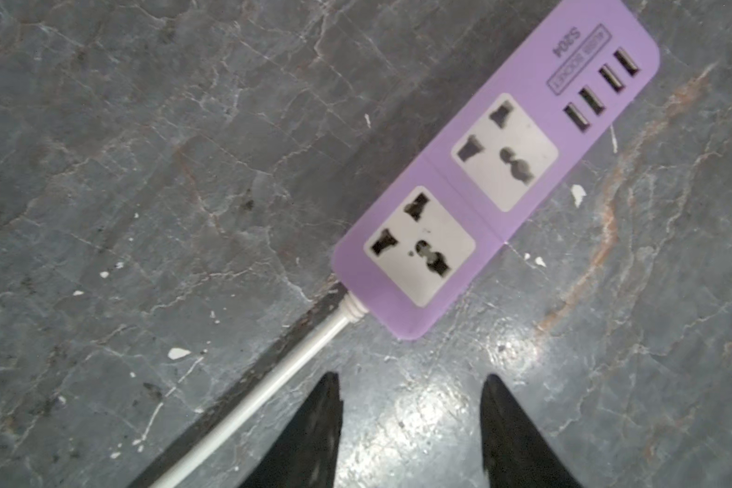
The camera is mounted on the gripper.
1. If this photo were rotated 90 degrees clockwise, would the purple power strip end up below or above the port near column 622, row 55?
Above
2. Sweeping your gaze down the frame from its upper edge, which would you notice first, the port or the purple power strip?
The port
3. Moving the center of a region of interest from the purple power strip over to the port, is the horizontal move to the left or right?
Right
